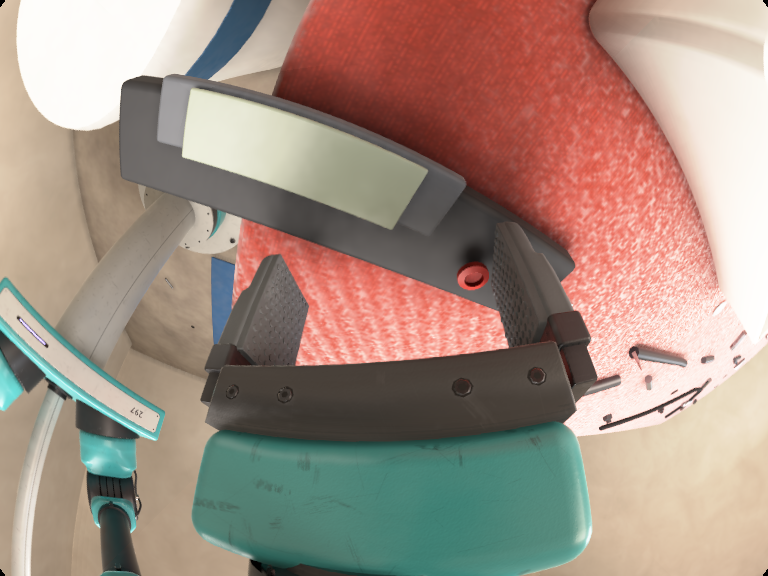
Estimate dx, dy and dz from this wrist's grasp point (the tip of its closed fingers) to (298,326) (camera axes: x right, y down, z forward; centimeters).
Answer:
(-4.4, 2.7, 0.2)

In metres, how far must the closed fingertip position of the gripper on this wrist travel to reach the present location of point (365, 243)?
0.017

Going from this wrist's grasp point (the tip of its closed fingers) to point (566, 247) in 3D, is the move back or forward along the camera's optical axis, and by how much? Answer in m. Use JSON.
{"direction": "forward", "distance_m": 0.023}

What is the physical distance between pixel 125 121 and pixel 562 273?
245mm

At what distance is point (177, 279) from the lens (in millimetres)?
1225

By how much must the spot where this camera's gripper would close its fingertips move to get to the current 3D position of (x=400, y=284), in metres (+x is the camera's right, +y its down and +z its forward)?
(0.007, 0.007, 0.048)

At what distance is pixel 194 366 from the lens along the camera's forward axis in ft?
6.353

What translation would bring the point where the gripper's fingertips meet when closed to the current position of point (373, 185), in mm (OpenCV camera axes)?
(-7, -29, -30)

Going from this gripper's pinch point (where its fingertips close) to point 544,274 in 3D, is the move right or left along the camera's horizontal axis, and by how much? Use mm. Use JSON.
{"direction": "right", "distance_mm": 50}

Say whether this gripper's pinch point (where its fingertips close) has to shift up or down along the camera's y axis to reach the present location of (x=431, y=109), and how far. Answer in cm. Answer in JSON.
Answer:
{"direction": "up", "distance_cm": 6.7}

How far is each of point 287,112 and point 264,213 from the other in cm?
5.3

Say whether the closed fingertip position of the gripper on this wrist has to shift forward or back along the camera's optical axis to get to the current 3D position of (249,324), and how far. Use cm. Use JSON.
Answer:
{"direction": "back", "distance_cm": 3.5}

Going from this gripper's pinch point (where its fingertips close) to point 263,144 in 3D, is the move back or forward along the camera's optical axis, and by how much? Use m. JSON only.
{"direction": "back", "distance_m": 0.043}

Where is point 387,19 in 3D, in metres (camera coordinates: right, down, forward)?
(0.001, -0.103, 0.076)

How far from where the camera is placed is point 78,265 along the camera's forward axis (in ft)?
3.052

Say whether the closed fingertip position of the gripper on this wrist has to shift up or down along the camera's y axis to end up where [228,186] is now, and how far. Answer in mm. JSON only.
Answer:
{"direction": "up", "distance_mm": 37}

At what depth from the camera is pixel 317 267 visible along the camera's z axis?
6.67 inches

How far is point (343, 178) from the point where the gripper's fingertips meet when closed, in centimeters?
4.8

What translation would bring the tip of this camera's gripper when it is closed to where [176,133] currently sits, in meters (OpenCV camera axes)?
(-0.086, -0.053, -0.049)

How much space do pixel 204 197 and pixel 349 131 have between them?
0.078 metres
